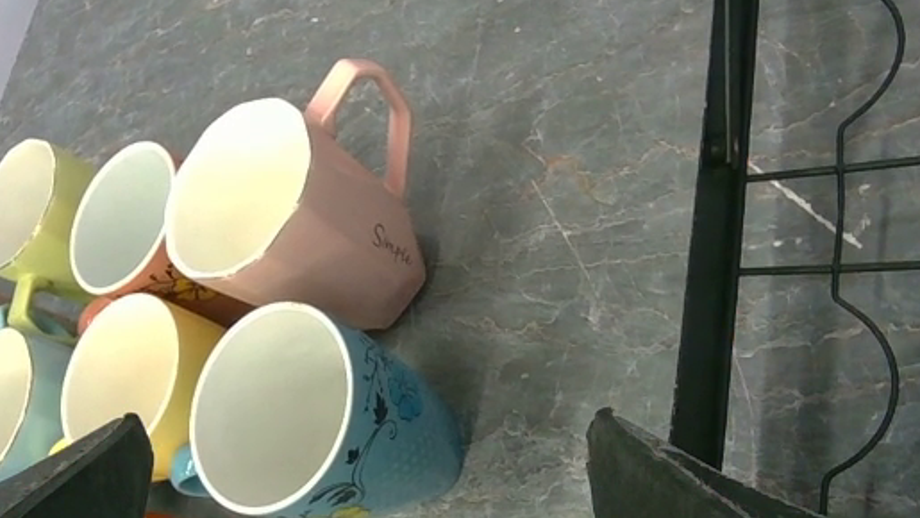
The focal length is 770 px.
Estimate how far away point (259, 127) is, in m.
0.334
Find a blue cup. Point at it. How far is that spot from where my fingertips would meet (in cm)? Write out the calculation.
Where the fingertips would meet: at (366, 432), depth: about 15.0 cm
Blue cup: at (349, 449), depth: about 26.6 cm
Forward = object depth - fingertip depth = 26.6 - 15.0 = 11.6 cm
Right of the fingertips: about -0.7 cm
Down from the fingertips: about 1.9 cm
Distance = sqrt(forward^2 + right^2 + down^2) = sqrt(11.6^2 + (-0.7)^2 + 1.9^2) = 11.8 cm
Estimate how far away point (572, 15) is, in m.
0.388
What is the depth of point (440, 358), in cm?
37.6
